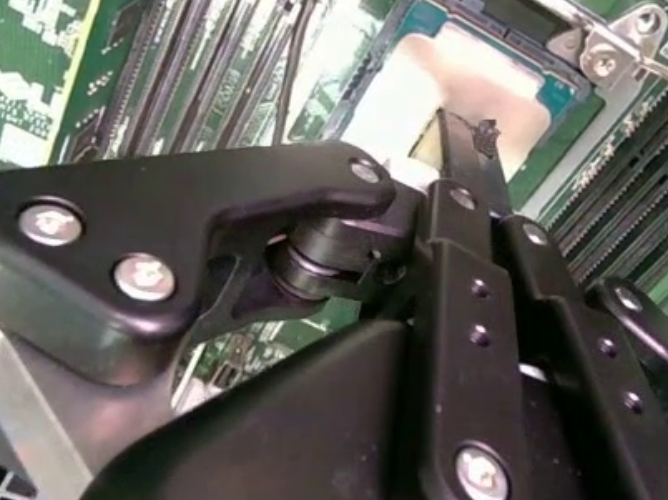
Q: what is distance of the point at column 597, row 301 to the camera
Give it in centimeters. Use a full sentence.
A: The range from the camera to the point at column 597, row 301 is 11.2 centimeters.
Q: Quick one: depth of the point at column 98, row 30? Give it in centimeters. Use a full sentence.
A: The z-distance from the camera to the point at column 98, row 30 is 13.4 centimeters.
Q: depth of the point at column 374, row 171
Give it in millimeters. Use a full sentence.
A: From the lens, the point at column 374, row 171 is about 113 millimeters away.
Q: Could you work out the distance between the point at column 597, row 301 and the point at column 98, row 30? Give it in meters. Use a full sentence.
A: Going straight from the point at column 597, row 301 to the point at column 98, row 30 covers 0.110 meters.
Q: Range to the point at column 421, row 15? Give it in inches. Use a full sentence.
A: The point at column 421, row 15 is at a depth of 5.8 inches.
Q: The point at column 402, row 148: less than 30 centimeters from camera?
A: Yes.
